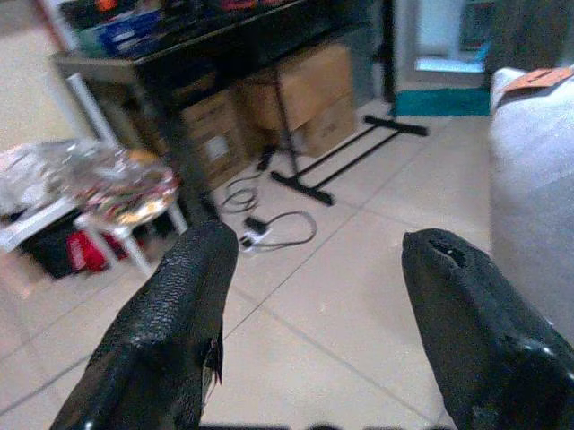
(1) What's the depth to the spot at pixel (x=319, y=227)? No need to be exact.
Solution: It's about 131cm away.
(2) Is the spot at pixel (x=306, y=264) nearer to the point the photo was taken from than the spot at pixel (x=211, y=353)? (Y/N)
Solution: N.
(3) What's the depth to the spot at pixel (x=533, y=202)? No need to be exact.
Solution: It's 30cm away.
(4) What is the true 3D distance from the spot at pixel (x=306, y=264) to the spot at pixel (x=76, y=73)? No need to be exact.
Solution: About 102cm.
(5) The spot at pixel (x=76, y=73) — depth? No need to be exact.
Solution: Roughly 124cm.
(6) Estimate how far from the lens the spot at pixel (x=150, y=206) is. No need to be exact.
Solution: The camera is 114cm from the spot at pixel (x=150, y=206).
